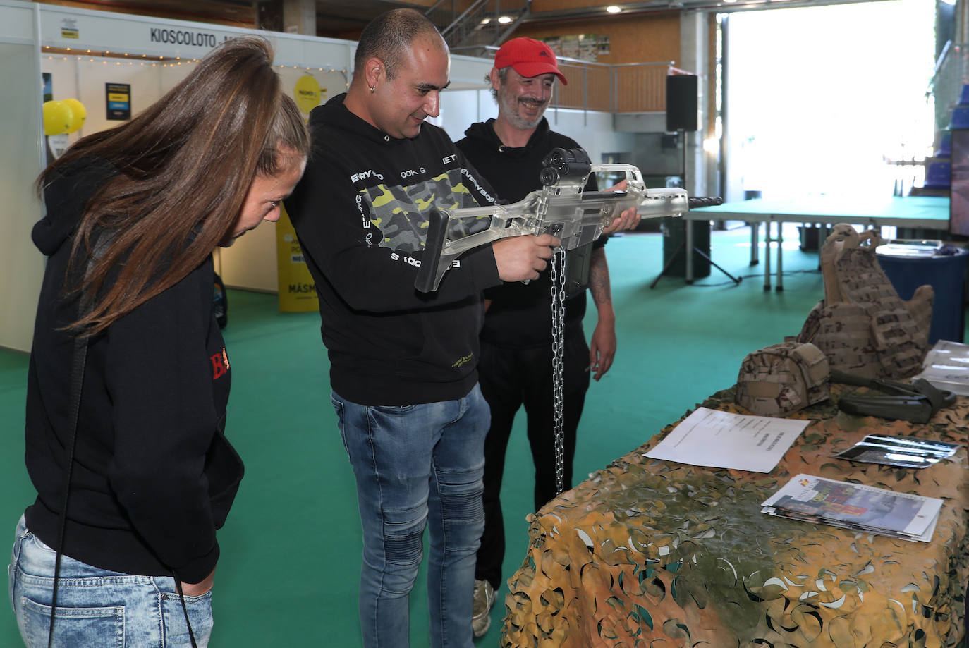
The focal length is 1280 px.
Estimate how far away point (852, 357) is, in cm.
327.1
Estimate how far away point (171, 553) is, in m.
1.955
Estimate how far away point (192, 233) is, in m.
1.908
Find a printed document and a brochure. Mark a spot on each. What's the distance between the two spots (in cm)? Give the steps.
Printed document: at (728, 440), depth ≈ 281.5 cm
Brochure: at (857, 508), depth ≈ 245.3 cm
Gap in the image plane ≈ 20.1 cm
Depth gap = 281.5 - 245.3 = 36.2 cm
Distance = √(gap in the image plane² + depth gap²) = √(20.1² + 36.2²) = 41.4 cm
